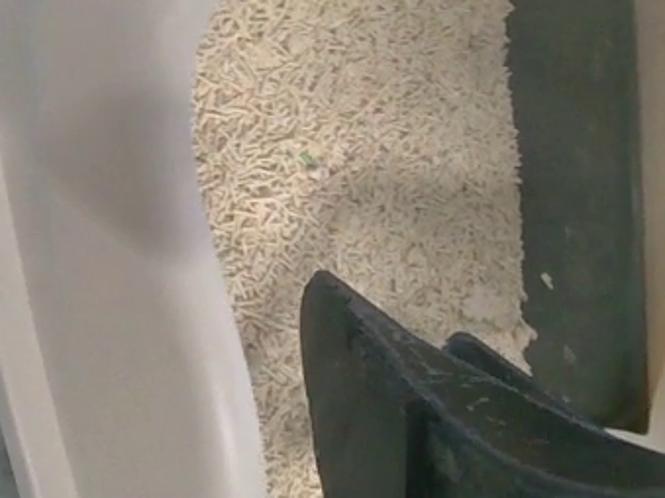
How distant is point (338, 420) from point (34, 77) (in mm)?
98

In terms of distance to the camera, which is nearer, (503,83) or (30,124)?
(30,124)

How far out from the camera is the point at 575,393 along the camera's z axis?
423mm

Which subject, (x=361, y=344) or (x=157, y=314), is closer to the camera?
(x=361, y=344)

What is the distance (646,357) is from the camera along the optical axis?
15.07 inches

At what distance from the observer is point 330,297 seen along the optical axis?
5.15 inches

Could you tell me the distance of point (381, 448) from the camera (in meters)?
0.10

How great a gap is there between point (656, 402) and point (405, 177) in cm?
13.9

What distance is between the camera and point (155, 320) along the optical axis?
0.18 m

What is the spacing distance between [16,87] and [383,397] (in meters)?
0.12

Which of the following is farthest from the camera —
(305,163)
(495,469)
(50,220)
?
(305,163)

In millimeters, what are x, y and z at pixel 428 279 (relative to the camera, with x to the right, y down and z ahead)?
(39, 12, 378)

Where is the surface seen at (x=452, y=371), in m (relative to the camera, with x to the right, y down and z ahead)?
(0.013, 0.014, 0.103)

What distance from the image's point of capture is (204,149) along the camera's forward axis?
28.4cm

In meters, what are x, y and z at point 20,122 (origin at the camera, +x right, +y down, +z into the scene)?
(-0.068, -0.027, 0.174)

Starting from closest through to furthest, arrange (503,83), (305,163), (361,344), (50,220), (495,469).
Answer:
(495,469), (361,344), (50,220), (305,163), (503,83)

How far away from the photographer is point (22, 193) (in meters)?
0.18

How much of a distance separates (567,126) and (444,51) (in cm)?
6.2

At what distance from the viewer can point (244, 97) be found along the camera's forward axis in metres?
0.29

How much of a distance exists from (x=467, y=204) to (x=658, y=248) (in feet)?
0.24

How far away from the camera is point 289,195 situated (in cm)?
31.5

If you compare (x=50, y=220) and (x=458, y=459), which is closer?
(x=458, y=459)

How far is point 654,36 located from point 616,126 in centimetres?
4.2
